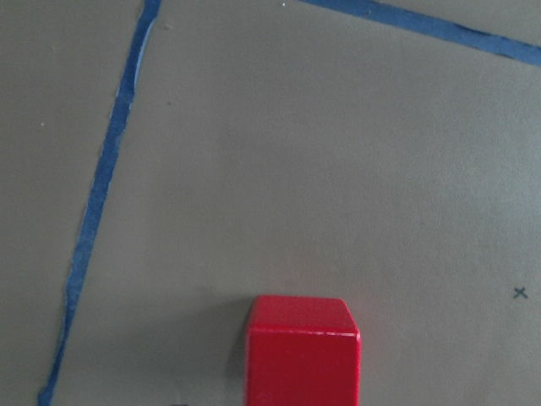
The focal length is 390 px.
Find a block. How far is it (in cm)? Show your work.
Pixel: (303, 340)
Edge pixels: (246, 351), (360, 351)
Apparent size = 360 − 246 = 114 px
Actual size ≈ 4.9 cm
Distance from the camera = focal length × actual size ÷ apparent size = 390 × 4.9 ÷ 114 = 16.8 cm
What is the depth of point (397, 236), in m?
0.214
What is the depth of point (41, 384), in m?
0.223
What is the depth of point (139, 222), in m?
0.218
